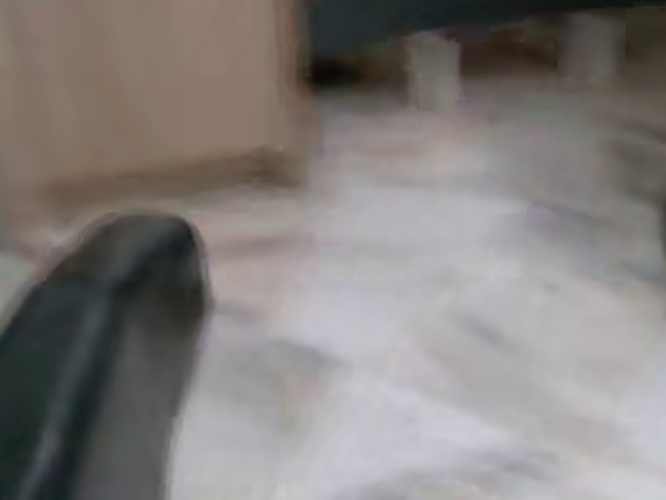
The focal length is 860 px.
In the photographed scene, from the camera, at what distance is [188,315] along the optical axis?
0.309 ft

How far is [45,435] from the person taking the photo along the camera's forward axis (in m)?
0.061

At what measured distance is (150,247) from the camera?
0.280ft

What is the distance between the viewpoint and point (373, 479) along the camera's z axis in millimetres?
1049

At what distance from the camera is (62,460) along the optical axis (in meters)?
0.060

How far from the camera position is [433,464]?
1.066 metres

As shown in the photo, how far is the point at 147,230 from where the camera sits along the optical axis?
0.090 metres
